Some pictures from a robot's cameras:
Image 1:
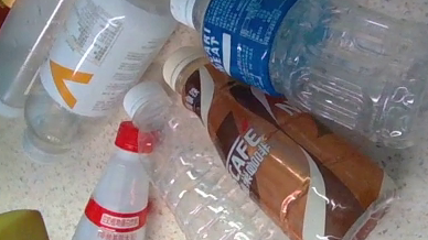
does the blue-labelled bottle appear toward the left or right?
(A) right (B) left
A
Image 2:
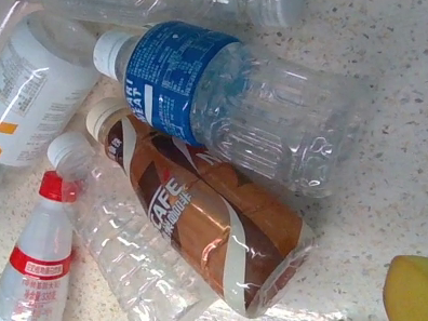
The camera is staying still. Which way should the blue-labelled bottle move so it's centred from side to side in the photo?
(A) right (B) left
B
